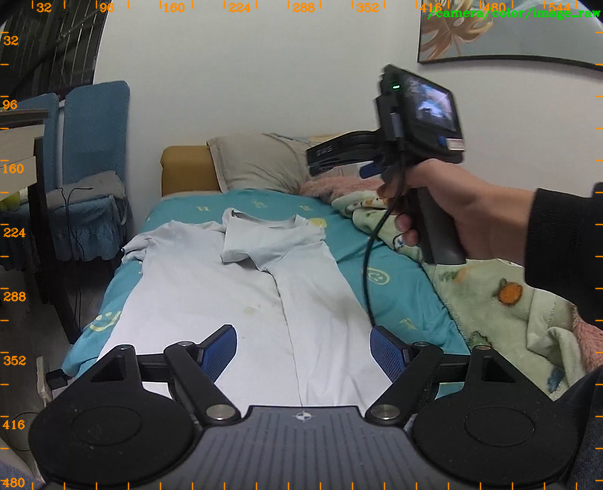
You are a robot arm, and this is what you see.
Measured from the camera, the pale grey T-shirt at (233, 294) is 0.449 m away.
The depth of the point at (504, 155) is 0.738 m.
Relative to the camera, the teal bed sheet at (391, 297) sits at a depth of 0.576 m.
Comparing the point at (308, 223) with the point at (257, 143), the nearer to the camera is the point at (308, 223).
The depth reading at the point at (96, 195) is 0.814 m.
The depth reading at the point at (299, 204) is 1.055 m.
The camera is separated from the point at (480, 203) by 0.179 m.
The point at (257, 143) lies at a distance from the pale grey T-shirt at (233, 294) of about 0.875 m.
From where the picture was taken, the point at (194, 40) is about 0.930 m away.
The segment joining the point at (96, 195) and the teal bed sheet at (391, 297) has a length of 1.041 m.
